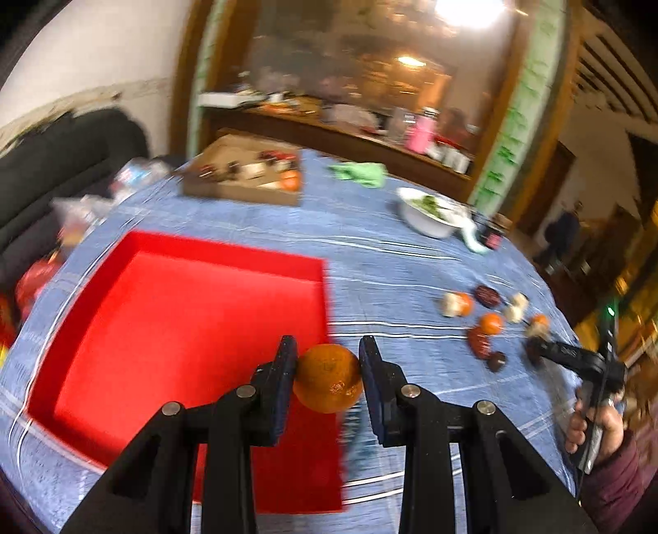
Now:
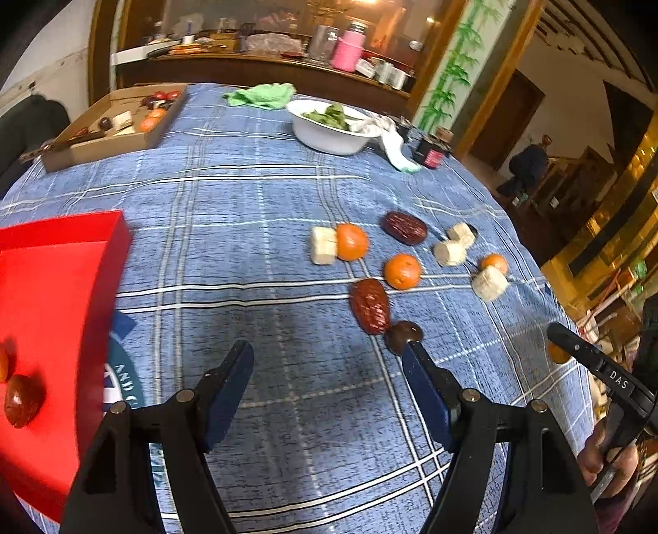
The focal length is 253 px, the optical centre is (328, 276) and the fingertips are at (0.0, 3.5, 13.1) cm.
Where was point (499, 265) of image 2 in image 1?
[543, 322]
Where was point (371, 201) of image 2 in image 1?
[465, 277]
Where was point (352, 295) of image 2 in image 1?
[469, 336]
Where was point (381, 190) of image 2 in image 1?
[469, 269]
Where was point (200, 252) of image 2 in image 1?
[376, 301]
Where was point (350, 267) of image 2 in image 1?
[463, 320]
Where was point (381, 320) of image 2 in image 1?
[486, 351]
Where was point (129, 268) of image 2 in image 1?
[328, 304]
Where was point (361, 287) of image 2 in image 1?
[475, 331]
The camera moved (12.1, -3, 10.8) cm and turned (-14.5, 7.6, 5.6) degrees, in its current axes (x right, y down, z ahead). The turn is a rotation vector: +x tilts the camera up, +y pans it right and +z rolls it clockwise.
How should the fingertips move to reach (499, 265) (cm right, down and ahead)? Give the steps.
Same point in image 1: (543, 322)
Lens distortion: too large to triangulate
Depth ≈ 25.5 cm
Right of the camera ≈ 20.6 cm
Down from the camera ≈ -1.3 cm
From the fingertips = (right, down, depth) − fingertips = (20.6, -1.3, 25.5) − (0.0, 3.5, 13.1) = (20.6, -4.8, 12.4) cm
Between the fingers? no
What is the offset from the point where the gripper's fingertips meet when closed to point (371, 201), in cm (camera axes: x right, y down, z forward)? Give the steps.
Same point in image 1: (465, 277)
Lens distortion: too large to triangulate
Depth ≈ 28.8 cm
Right of the camera ≈ 5.2 cm
Down from the camera ≈ -9.0 cm
From the fingertips = (right, down, depth) − fingertips = (5.2, -9.0, 28.8) − (0.0, 3.5, 13.1) = (5.2, -12.5, 15.7) cm
Between the fingers? no
